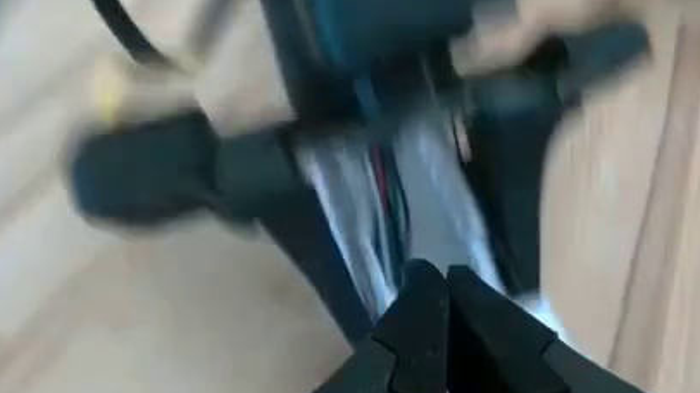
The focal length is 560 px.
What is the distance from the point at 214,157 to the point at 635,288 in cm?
17.7

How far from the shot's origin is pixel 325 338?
0.213 meters

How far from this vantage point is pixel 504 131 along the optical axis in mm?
159

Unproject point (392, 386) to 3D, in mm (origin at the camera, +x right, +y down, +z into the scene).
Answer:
(5, 21, 62)

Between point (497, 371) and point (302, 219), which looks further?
point (302, 219)

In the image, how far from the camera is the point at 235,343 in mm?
212

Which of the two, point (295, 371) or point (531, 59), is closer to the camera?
point (531, 59)

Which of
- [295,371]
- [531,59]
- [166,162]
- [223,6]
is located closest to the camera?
[166,162]

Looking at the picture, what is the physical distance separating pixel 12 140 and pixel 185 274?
117 mm

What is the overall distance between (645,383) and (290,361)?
0.132m

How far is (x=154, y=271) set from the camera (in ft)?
0.759

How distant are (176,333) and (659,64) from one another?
0.295m

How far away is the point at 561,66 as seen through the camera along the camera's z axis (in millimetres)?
168

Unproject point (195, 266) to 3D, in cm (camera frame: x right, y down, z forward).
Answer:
(-6.2, 2.8, 23.3)

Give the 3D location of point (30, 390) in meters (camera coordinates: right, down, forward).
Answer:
(-0.110, 0.067, 0.202)

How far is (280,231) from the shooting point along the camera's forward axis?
0.156 metres

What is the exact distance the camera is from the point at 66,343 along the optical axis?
0.697 feet

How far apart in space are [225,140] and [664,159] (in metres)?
0.223

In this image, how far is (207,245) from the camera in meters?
0.239

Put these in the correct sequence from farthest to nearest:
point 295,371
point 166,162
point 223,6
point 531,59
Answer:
point 223,6 → point 295,371 → point 531,59 → point 166,162

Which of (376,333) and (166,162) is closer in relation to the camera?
(376,333)

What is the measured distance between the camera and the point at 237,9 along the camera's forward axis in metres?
0.343

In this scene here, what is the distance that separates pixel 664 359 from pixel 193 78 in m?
0.257
